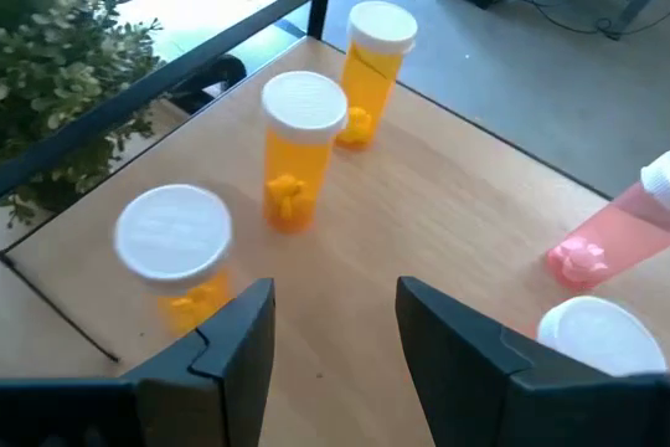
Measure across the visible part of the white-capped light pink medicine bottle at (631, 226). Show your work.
Real size ~ 2.4 cm
Opposite edges: (614, 200), (652, 255)
Size in the image = sqrt((652 - 614)**2 + (255 - 200)**2) = 67 px
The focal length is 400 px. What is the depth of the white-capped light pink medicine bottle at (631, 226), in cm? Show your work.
Depth = focal length * real size / size in the image = 400 * 2.4 / 67 = 14.3 cm
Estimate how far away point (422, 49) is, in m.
1.969
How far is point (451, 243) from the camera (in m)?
0.175
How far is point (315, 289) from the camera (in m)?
0.156
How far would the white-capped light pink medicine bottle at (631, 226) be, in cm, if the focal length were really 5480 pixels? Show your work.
Depth = focal length * real size / size in the image = 5480 * 2.4 / 67 = 196.3 cm
